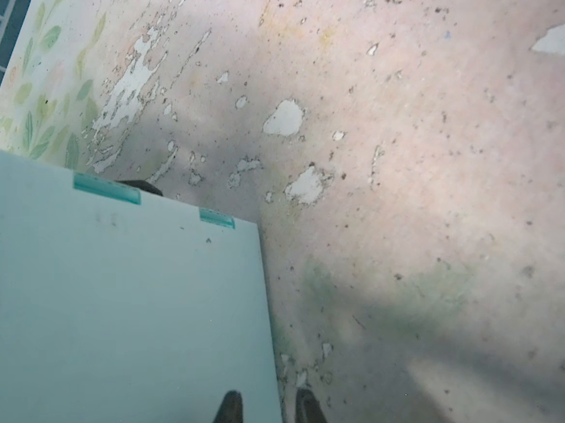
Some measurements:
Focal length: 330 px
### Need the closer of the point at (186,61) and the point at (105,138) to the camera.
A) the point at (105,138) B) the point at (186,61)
B) the point at (186,61)

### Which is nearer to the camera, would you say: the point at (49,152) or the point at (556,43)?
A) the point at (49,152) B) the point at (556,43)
B) the point at (556,43)

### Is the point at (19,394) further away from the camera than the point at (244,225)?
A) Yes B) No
B) No

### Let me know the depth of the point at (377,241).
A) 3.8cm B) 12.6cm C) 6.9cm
B) 12.6cm

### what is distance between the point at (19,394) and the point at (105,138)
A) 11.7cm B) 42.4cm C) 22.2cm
C) 22.2cm

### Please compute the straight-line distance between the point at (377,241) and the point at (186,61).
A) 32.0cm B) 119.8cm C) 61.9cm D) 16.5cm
D) 16.5cm

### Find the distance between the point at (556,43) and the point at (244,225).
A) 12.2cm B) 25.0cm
A) 12.2cm

